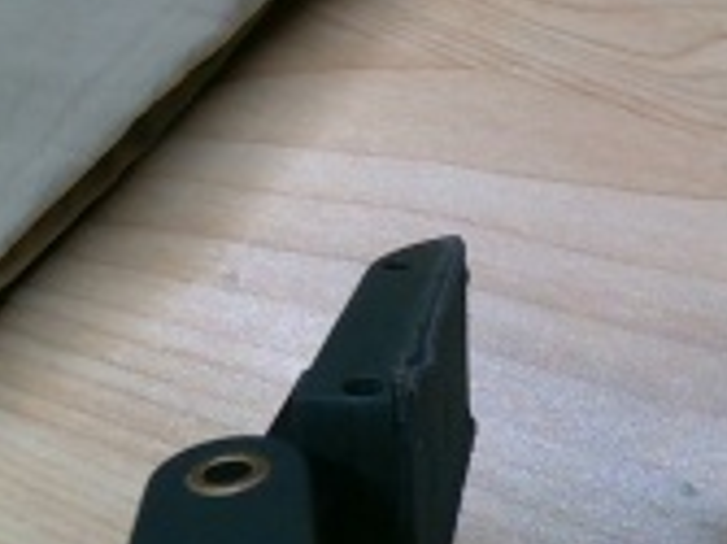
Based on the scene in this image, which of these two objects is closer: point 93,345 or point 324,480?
point 324,480

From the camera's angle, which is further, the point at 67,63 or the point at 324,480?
the point at 67,63

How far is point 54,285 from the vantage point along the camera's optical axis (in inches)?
6.10

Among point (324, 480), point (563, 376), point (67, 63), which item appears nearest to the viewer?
point (324, 480)

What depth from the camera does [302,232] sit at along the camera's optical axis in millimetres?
153

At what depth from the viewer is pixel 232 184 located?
0.16 metres

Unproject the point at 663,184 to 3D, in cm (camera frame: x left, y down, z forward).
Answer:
(-4.8, -1.4, 14.7)

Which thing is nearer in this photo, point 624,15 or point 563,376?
point 563,376

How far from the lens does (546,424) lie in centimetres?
12.7

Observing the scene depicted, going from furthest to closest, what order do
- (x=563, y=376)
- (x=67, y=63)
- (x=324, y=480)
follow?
(x=67, y=63) > (x=563, y=376) > (x=324, y=480)

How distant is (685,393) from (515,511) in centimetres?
2.9

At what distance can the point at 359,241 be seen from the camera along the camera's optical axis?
15.0 centimetres

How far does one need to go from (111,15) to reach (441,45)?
0.06m

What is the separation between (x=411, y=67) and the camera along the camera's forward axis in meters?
0.17

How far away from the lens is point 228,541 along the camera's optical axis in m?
0.07

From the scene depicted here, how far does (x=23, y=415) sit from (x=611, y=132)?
0.321 ft

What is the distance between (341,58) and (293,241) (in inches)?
1.61

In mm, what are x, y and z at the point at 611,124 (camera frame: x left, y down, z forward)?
(-42, -25, 156)

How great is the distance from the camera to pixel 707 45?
6.42 inches

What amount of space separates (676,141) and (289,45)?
0.07 metres

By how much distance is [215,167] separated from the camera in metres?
0.16

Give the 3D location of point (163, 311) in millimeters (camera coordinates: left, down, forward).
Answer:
(28, 6, 149)

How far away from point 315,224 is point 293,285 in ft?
0.04
